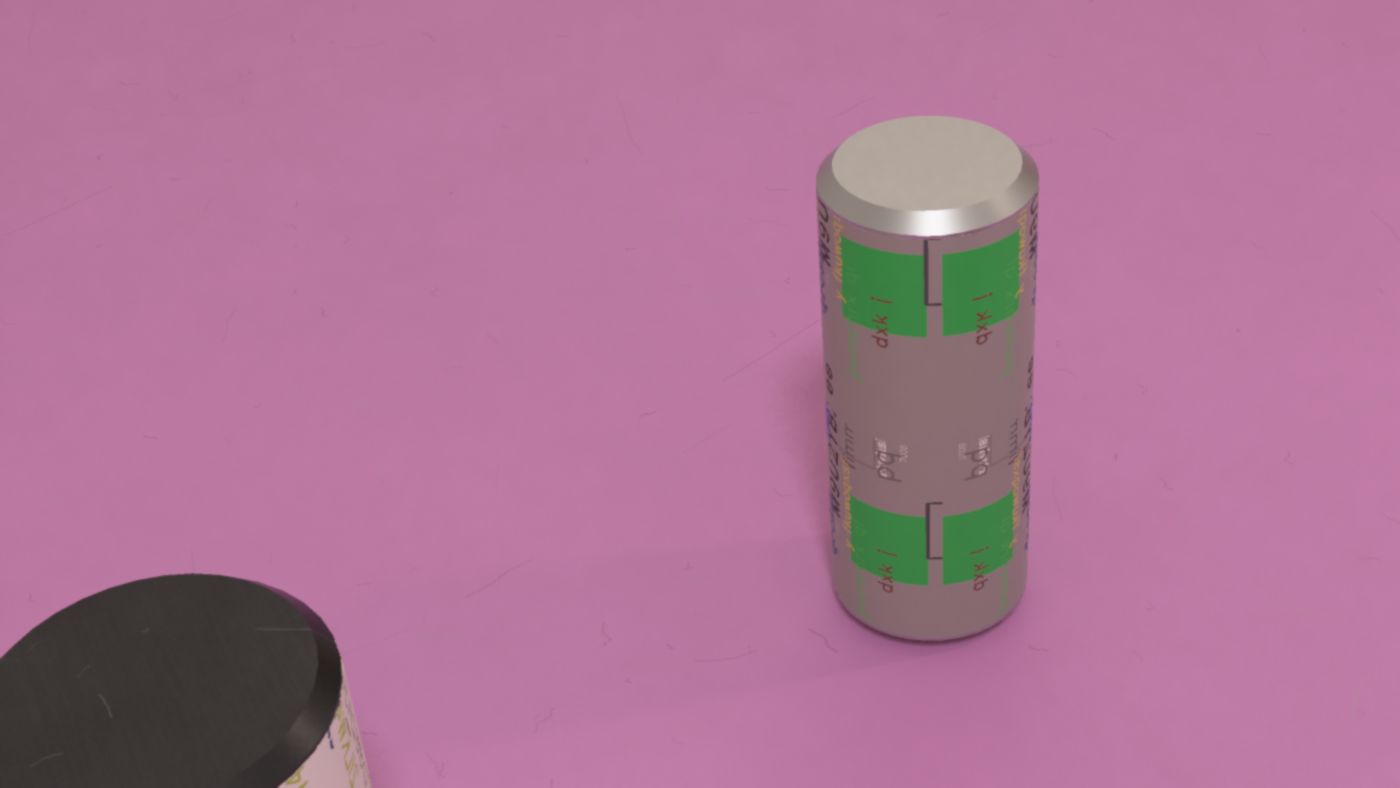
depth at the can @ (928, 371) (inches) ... 20
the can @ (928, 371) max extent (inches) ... 5
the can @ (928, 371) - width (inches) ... 2
